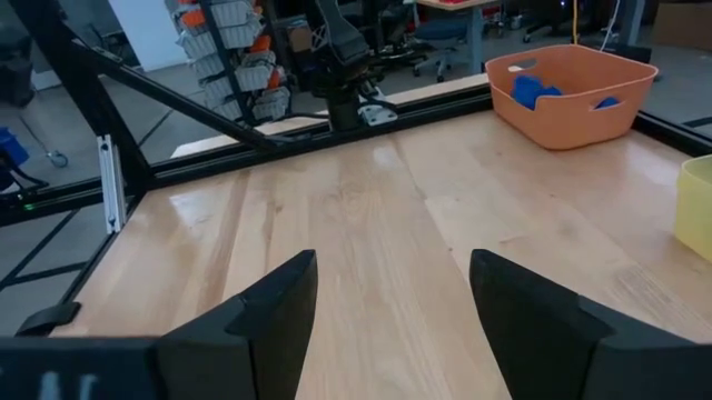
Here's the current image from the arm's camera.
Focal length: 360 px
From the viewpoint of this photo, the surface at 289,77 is 347.4 cm away.
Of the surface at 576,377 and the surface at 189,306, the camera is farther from the surface at 189,306.
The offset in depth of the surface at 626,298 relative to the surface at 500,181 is -15.6 cm.
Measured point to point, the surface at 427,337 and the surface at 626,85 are 36.4 cm apart.
